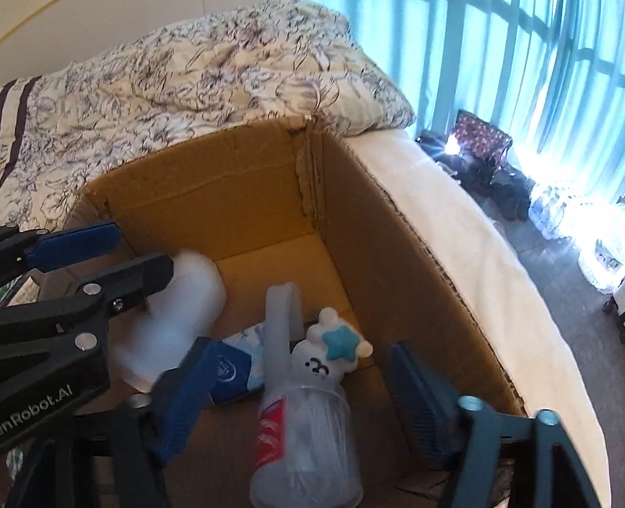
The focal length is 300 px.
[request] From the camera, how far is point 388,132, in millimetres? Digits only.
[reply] 498
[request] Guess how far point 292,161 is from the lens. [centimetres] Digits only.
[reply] 26
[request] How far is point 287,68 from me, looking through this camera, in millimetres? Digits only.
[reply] 450
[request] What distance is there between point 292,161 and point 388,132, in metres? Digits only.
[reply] 0.32
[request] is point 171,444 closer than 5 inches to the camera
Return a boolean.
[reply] True
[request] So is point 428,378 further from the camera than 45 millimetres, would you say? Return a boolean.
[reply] True
